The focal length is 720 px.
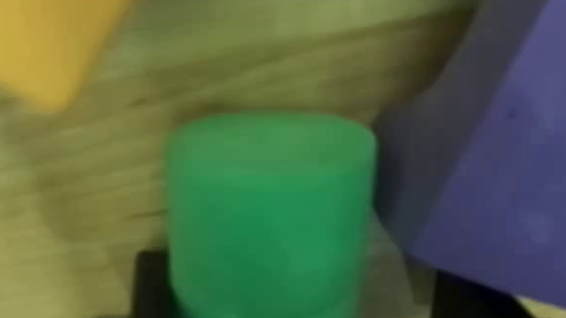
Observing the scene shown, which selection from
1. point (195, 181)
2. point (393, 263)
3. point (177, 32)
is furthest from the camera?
point (393, 263)

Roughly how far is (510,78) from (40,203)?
97 millimetres

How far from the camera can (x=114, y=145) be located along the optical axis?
151 mm

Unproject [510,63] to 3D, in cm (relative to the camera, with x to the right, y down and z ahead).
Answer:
(3.3, -1.4, 11.3)

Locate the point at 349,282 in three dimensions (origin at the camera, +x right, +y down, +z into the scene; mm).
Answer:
(12, 22, 130)

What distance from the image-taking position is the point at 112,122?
14.9 cm

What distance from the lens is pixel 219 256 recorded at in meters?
0.122

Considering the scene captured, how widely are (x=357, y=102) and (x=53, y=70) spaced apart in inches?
2.80

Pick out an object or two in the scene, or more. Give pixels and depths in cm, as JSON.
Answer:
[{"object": "green cylinder", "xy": [275, 254], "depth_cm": 11.9}]

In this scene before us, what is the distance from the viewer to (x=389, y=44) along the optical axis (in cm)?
15.3

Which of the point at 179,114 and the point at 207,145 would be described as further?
the point at 179,114

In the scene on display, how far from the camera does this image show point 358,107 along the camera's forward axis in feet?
0.513

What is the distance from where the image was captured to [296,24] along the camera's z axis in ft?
0.489

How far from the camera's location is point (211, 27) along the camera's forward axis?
14.7 cm

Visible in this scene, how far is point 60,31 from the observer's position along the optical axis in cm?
10.3

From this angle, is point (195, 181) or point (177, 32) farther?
point (177, 32)

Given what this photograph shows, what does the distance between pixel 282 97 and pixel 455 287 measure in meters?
0.055

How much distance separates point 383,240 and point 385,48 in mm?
43
